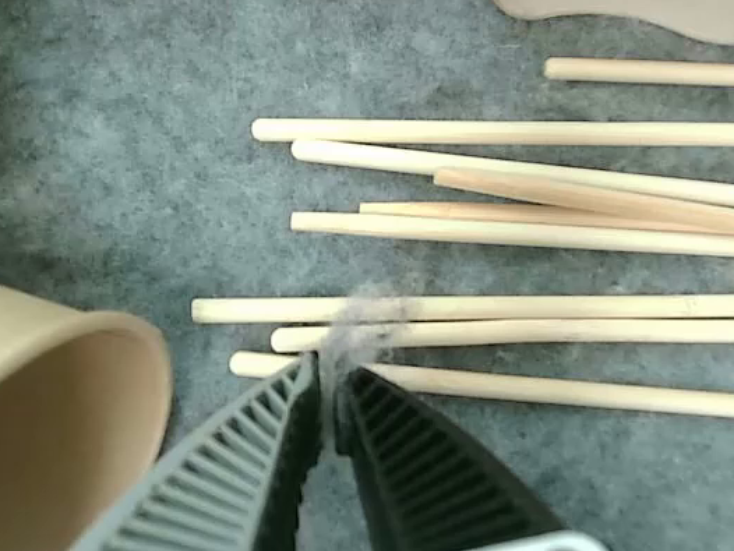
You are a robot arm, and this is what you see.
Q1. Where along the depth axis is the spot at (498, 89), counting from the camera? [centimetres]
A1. About 14.5 centimetres

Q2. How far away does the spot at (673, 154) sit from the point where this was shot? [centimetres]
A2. About 14.3 centimetres

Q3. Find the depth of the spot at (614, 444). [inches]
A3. About 5.4 inches

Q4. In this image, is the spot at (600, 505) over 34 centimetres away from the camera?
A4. No

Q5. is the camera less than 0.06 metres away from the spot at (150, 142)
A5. No

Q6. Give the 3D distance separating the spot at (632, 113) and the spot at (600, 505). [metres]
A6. About 0.088 metres

